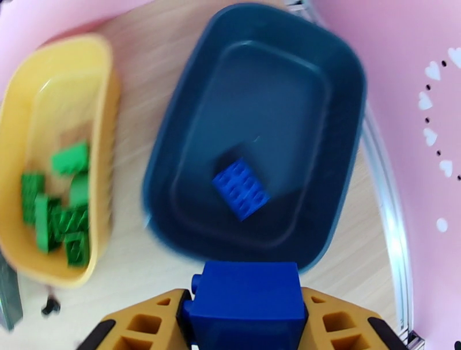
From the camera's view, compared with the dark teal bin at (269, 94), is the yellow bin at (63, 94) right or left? Left.
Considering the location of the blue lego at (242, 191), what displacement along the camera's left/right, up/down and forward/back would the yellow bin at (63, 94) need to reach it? Right by 0.22 m / down by 0.12 m / forward by 0.01 m.
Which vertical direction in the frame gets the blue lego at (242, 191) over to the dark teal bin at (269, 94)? Up.
